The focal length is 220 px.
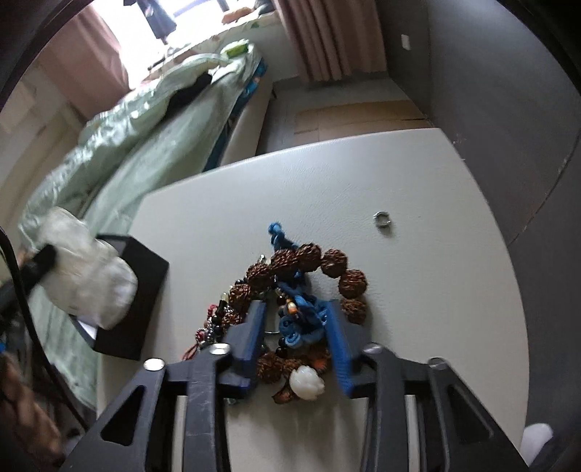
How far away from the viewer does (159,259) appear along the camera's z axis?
0.204 metres

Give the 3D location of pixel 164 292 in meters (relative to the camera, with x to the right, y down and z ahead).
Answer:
(-0.133, 0.044, 0.201)

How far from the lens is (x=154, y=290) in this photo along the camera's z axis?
0.200 m

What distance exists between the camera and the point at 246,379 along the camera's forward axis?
0.068 metres

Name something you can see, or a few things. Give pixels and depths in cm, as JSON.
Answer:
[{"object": "white carved bead", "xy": [307, 385], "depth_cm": 9.9}]

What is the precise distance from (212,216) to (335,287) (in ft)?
0.500

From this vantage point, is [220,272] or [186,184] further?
[186,184]

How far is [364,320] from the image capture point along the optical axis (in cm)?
13.1

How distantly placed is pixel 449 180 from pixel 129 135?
777 mm

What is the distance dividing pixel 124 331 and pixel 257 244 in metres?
0.159

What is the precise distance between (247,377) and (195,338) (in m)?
0.122

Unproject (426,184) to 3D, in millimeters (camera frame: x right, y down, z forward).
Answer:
(117, -58, 167)

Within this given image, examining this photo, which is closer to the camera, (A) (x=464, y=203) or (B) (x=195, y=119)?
(A) (x=464, y=203)

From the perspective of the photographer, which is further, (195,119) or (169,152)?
(195,119)

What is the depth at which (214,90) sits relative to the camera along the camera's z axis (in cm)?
57.3

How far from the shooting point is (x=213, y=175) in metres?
0.266

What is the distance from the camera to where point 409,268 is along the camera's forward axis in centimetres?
14.2

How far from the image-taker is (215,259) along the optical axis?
7.87 inches
